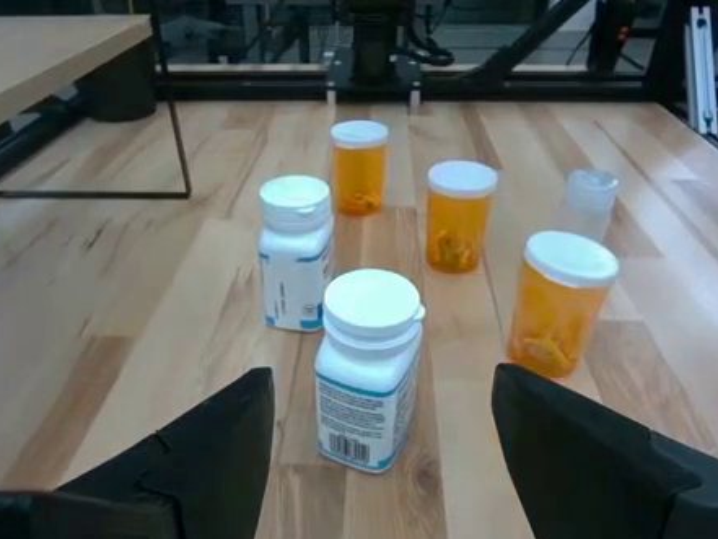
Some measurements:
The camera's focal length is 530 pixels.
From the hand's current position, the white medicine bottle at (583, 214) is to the right.
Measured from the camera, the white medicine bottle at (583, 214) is 351 mm away.
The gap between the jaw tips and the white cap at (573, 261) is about 185 mm.
